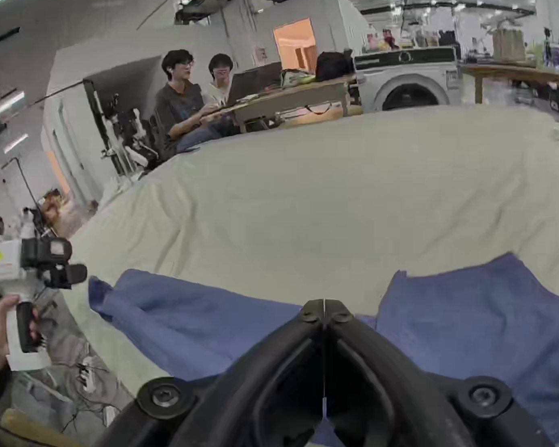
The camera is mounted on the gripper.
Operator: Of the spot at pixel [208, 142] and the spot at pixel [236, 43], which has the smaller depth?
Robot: The spot at pixel [208, 142].
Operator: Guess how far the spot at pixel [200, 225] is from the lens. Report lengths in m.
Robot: 0.47 meters.
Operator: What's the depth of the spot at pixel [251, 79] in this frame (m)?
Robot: 1.31 meters.
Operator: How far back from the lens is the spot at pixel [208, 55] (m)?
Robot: 4.65 meters.
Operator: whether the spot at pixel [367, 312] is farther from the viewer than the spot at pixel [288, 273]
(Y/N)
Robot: N.
